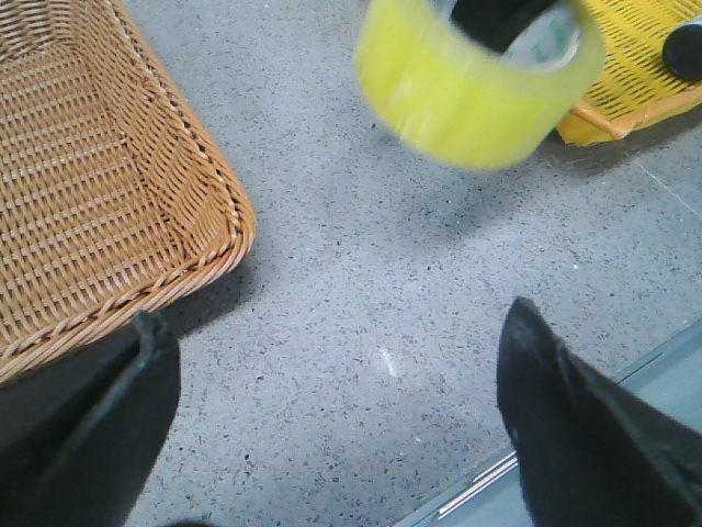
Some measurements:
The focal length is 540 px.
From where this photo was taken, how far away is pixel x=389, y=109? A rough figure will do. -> I'd estimate 25 centimetres.
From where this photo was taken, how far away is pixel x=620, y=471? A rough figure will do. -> I'd estimate 7 centimetres.
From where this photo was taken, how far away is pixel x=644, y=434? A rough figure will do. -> I'd estimate 7 centimetres.
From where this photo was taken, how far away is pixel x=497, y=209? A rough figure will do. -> I'd estimate 38 centimetres.
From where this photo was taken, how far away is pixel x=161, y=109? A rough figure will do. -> I'd estimate 34 centimetres.
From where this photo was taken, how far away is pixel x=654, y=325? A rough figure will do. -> I'd estimate 33 centimetres.
